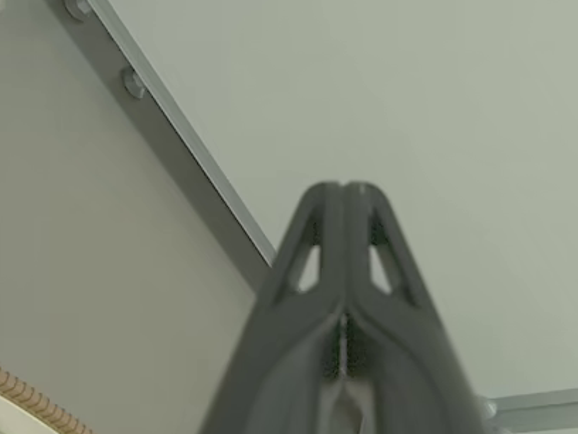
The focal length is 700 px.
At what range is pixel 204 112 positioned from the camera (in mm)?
727

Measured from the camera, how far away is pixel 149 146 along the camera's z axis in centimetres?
80.6

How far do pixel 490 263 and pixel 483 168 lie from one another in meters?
0.132

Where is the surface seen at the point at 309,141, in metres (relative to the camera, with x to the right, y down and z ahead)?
(0.025, -0.081, 0.717)

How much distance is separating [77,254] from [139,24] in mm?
231

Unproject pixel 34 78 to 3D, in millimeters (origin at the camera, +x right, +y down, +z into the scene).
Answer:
(-245, -137, 679)

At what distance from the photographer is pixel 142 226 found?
0.769 metres

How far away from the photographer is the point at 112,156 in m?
0.753

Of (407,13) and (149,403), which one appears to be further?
(149,403)

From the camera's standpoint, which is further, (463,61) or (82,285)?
(82,285)

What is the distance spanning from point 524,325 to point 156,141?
488 mm

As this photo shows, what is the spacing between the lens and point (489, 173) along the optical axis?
0.686 meters

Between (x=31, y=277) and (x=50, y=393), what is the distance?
102mm

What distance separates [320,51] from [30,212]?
306mm

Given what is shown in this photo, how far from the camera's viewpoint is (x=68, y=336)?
652 mm

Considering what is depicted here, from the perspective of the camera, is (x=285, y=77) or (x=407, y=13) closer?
(x=407, y=13)

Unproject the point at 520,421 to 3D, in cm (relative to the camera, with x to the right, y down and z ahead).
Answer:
(32.0, 27.8, 94.7)

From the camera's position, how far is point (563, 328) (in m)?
0.805

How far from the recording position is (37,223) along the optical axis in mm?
646

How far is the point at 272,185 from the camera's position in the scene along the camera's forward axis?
770 mm

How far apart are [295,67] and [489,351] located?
44.2 centimetres
